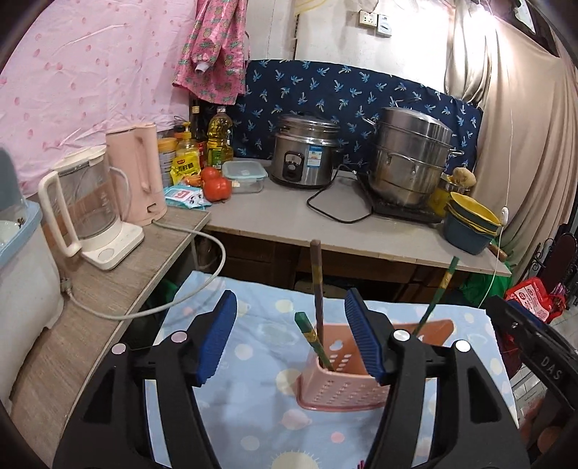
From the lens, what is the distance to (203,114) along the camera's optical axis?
931 millimetres

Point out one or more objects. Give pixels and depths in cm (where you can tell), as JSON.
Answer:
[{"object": "pink perforated utensil basket", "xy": [340, 382], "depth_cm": 17.9}, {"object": "brown chopstick", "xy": [317, 285], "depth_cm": 18.1}, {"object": "rice cooker", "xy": [305, 152], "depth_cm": 72.1}, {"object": "blender jug", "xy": [87, 209]}, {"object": "steamer pot", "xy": [412, 159], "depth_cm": 58.9}, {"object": "pink kettle", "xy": [137, 170], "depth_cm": 39.1}]

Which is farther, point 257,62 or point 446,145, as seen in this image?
point 257,62

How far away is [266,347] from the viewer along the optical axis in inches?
13.01

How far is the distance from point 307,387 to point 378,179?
685mm

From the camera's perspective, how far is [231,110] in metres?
0.950

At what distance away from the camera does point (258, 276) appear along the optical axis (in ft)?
2.560

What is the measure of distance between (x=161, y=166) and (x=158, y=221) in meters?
0.283

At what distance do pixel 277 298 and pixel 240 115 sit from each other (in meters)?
0.915

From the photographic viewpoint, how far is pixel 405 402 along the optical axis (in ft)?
0.141

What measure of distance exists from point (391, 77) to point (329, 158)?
0.534 metres

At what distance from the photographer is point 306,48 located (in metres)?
0.804

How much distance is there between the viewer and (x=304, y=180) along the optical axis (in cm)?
78.0

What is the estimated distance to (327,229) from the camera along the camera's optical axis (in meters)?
0.604

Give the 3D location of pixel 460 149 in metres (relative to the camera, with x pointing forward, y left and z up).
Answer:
(0.765, -0.812, 0.403)

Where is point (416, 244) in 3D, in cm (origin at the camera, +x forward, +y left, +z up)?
(59.3, -38.4, -3.3)

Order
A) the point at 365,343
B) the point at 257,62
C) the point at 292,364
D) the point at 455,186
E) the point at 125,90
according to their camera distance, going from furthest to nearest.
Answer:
the point at 257,62
the point at 455,186
the point at 125,90
the point at 292,364
the point at 365,343
